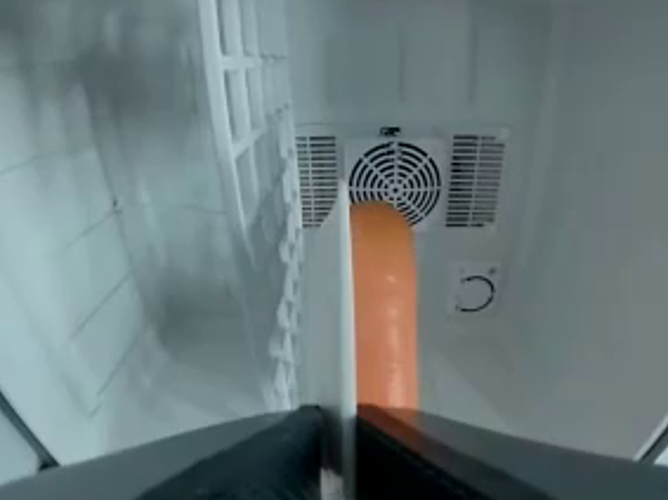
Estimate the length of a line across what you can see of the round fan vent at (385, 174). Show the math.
Real span ≈ 8.0 cm
Endpoints: (354, 163), (439, 193)
Apparent span = sqrt((439 - 354)^2 + (193 - 163)^2) = 90 px
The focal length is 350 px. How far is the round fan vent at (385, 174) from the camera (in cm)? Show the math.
Distance = focal length * real span / apparent span = 350 * 8.0 / 90 = 31.1 cm
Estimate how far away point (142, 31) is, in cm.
24.9
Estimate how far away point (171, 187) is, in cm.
30.8
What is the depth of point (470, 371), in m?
0.323
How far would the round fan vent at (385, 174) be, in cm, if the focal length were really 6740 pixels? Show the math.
Distance = focal length * real span / apparent span = 6740 * 8.0 / 90 = 599.1 cm
